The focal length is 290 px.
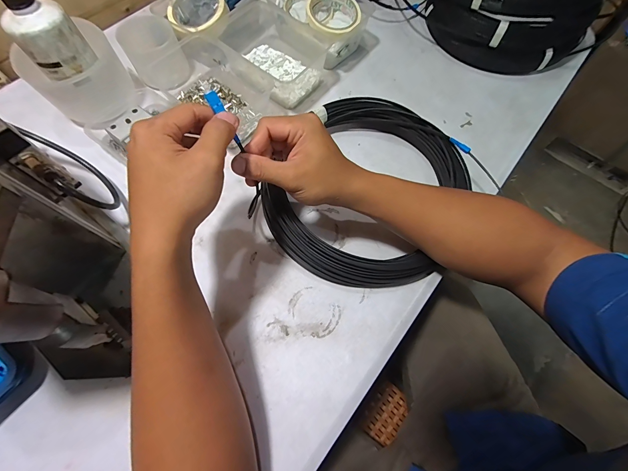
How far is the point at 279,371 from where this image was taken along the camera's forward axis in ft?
1.106

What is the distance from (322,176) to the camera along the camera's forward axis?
282mm

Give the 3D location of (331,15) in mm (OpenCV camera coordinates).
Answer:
(31, -394, 514)

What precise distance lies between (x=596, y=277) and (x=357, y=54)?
0.507 m

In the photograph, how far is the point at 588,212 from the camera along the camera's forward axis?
1305 millimetres

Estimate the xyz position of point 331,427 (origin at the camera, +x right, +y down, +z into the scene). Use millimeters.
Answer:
(19, 207, 315)

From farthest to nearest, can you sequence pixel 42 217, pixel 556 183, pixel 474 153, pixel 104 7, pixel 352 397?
pixel 556 183 → pixel 104 7 → pixel 474 153 → pixel 352 397 → pixel 42 217

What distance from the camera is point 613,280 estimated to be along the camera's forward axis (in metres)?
0.253

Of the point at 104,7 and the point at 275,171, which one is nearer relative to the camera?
the point at 275,171

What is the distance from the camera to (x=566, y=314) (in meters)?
0.272

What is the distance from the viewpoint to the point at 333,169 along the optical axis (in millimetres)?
287

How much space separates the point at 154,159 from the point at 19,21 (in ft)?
1.099

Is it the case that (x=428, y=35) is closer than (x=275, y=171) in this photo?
No

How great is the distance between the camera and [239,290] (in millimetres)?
375

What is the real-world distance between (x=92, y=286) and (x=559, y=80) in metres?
0.804

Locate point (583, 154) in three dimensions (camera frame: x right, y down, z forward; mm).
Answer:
(1271, -384, 1353)

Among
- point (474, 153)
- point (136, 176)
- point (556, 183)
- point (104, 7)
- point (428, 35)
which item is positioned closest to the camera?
point (136, 176)

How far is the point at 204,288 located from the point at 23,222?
7.16 inches

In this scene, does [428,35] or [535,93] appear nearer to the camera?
[535,93]

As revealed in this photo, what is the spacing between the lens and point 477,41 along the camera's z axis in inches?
19.62

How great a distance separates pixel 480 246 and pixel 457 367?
24.1cm

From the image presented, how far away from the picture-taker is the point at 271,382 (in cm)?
33.2

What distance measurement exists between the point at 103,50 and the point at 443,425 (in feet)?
2.410
